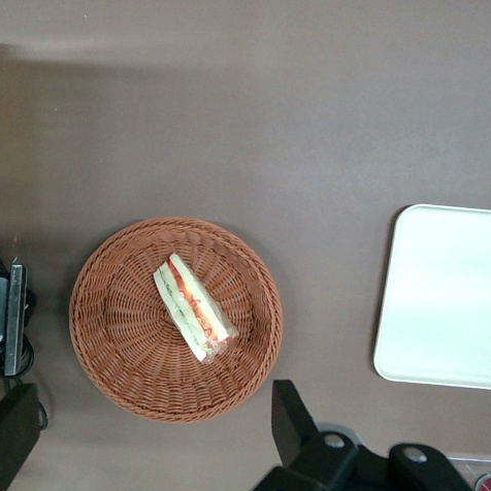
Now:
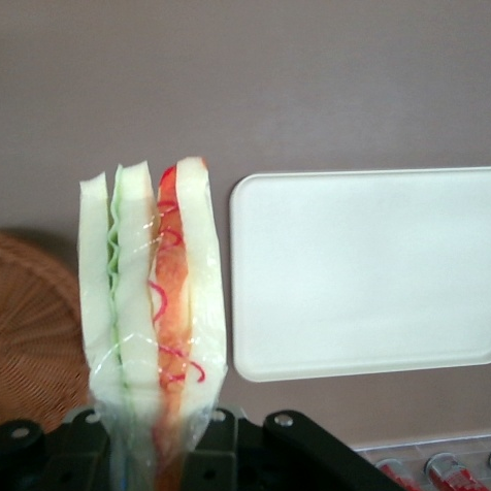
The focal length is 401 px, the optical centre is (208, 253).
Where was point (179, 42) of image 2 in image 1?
[375, 90]
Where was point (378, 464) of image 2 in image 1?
[481, 478]
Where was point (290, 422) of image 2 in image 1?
on the gripper
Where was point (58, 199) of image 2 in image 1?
[253, 203]
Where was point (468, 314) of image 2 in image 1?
out of view
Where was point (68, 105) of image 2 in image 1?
[277, 130]
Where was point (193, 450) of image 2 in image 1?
on the gripper
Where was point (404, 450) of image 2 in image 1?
out of view
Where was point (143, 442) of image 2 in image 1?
moved
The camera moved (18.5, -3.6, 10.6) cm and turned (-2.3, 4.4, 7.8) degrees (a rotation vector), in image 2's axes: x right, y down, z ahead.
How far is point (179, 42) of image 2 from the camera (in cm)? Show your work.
Same point in image 1: (375, 90)
Lens distortion: small
Corrected for the turn = (375, 90) rotated by (2.3, -4.4, -7.8) degrees = (318, 56)
Parallax in x = 318 - 179 = 139 px
Pixels from centre = 318 - 208 = 110 px
Depth = (focal length × move right - pixels from centre × move ahead) / parallax = (401 × 18.5 - 110 × 10.6) / 139 = (7418.5 - 1166) / 139 = 6252.5 / 139 = 45.0 cm
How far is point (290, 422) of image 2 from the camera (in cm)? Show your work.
Same point in image 1: it moves with the camera, so can't triangulate
Depth by eye ≈ 11.1 cm
